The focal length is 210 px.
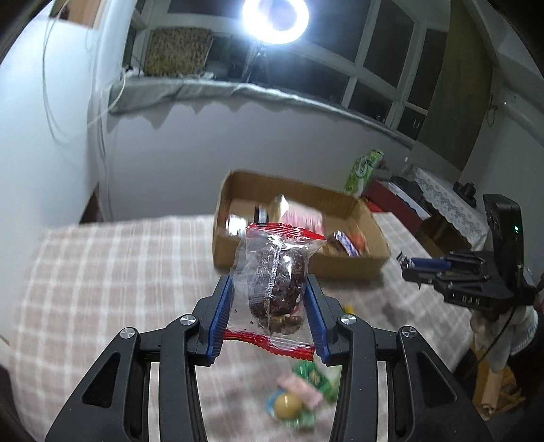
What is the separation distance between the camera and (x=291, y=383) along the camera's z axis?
0.543 feet

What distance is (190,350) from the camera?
0.063 metres

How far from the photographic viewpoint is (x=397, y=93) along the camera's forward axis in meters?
1.522

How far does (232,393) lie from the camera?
0.491 feet

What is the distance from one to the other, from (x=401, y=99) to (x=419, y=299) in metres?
2.248

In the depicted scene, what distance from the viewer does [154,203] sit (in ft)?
2.291

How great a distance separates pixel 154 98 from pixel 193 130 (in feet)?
0.564

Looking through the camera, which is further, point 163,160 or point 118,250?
point 163,160

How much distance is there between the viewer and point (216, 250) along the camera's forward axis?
0.245 m

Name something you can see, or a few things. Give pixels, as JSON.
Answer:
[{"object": "clear-wrapped dark snack", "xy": [276, 283]}]

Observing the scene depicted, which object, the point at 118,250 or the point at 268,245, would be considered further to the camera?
the point at 118,250

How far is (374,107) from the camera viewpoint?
5.244 ft

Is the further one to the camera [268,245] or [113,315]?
[113,315]

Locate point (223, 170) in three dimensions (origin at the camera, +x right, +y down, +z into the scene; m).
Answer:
(-0.162, -0.201, 0.728)

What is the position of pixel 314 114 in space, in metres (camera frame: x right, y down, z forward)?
(0.175, -0.425, 0.701)

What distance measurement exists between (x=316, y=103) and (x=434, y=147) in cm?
102.3

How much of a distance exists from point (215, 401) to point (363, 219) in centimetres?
36.8

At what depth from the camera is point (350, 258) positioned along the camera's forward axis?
10.01 inches
